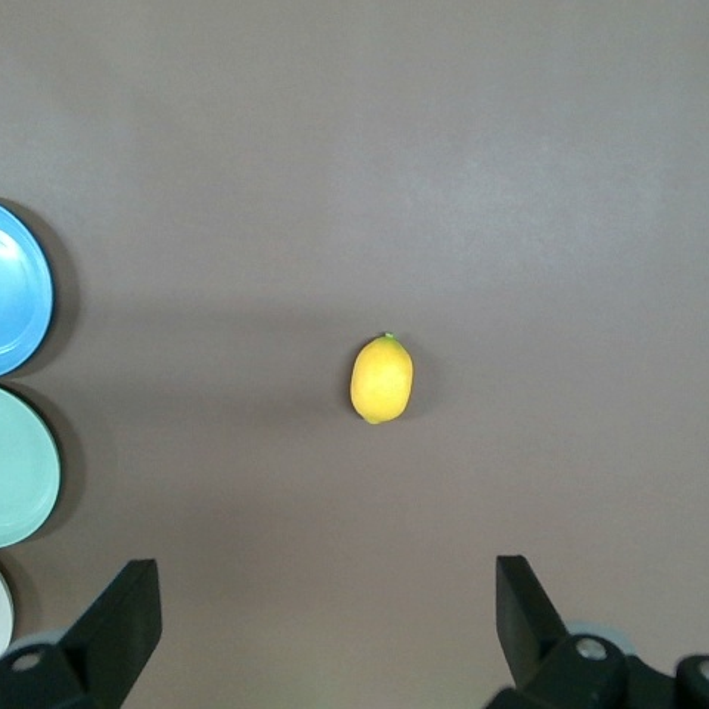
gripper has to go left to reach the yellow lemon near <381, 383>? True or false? False
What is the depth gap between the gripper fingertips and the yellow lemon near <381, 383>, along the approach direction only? The approach depth from the fingertips to the yellow lemon near <381, 383> is about 0.387 m.
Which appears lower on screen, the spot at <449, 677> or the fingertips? In the picture, the spot at <449, 677> appears lower than the fingertips.
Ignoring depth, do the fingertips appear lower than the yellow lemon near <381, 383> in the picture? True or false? True.
